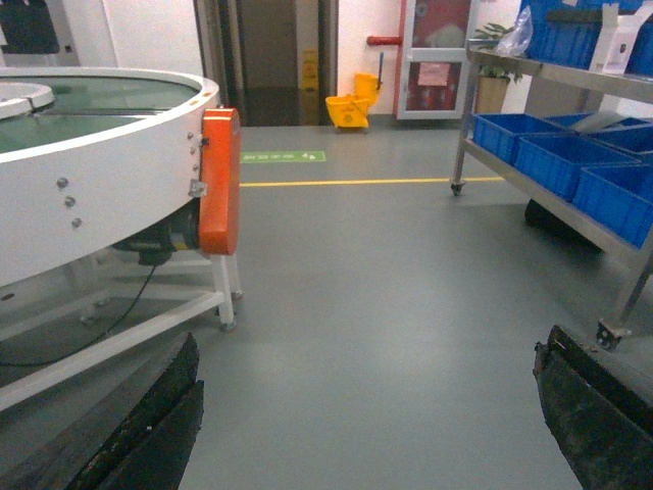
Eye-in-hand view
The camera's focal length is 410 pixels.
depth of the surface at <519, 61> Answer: 195.9 cm
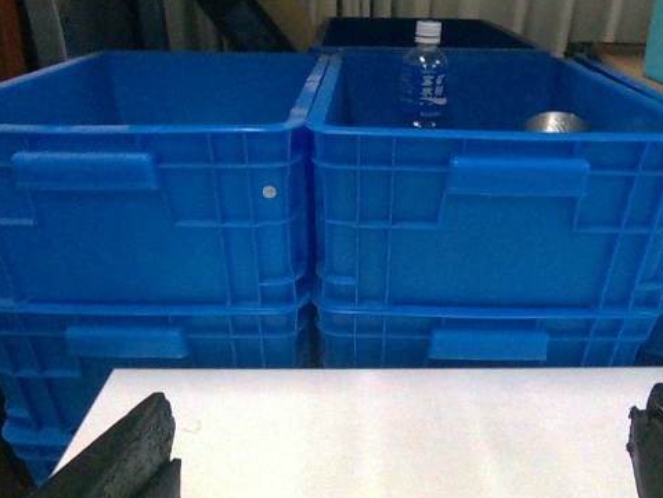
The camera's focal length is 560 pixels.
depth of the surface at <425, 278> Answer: 46.8 cm
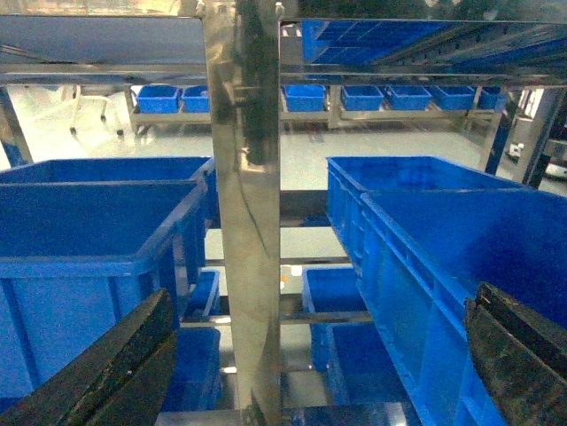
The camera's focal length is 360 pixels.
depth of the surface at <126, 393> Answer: 7.9 cm
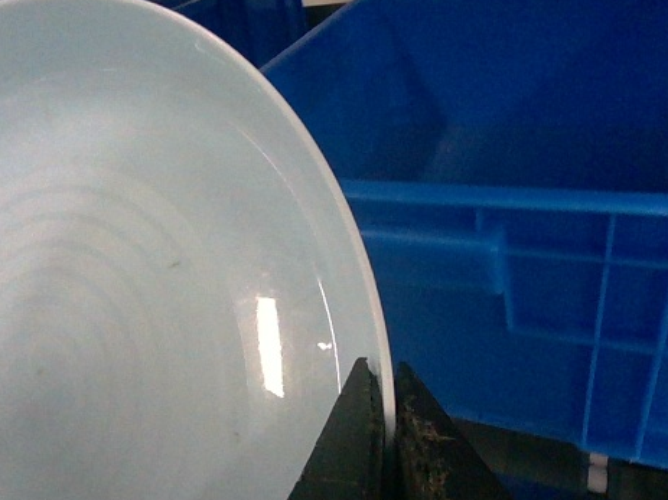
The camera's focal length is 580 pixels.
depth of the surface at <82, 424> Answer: 12.5 cm
